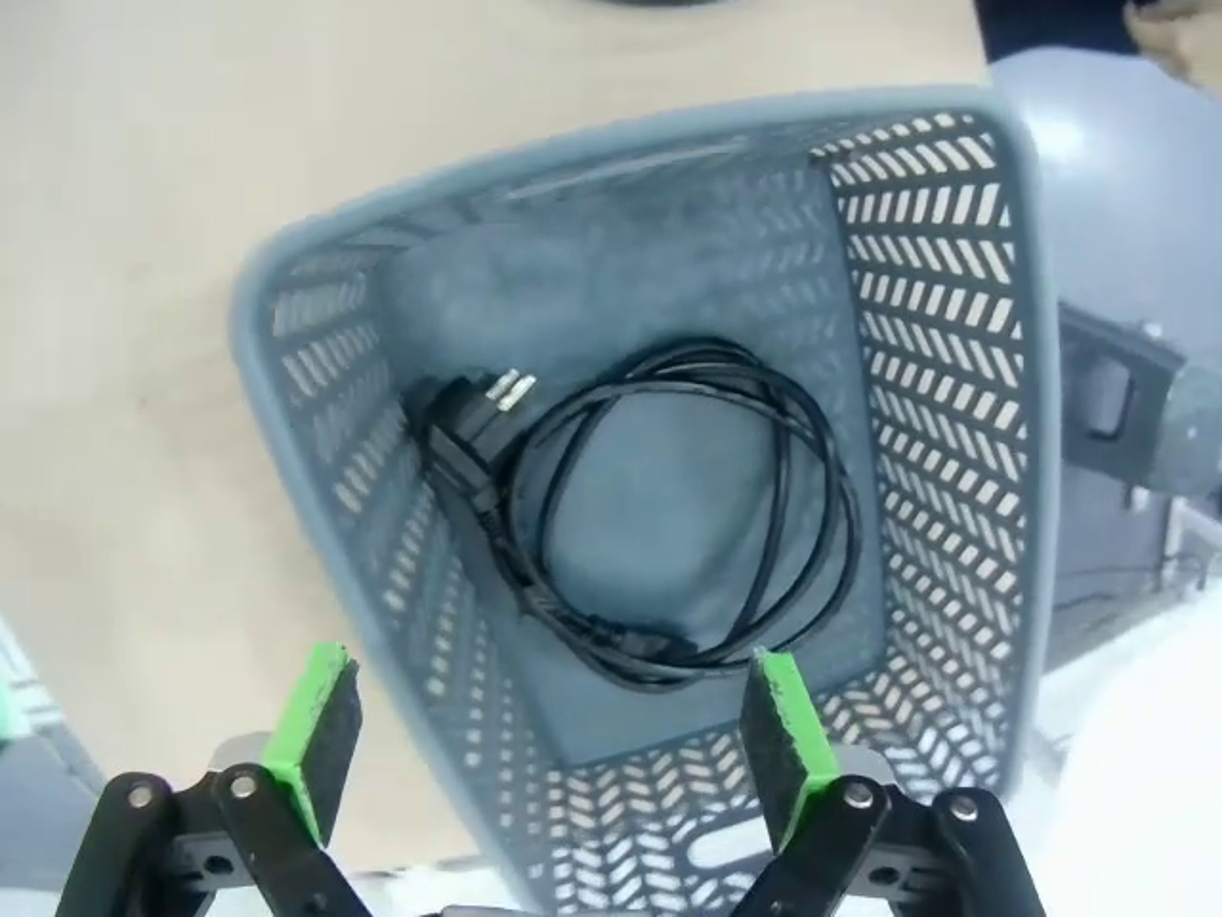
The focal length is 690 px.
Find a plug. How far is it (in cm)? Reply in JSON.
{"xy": [468, 430], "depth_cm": 25.8}
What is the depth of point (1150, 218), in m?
1.197
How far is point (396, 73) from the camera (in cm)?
23.5
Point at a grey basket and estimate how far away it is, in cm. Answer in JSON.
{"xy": [842, 234], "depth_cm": 27.8}
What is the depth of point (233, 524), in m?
0.292
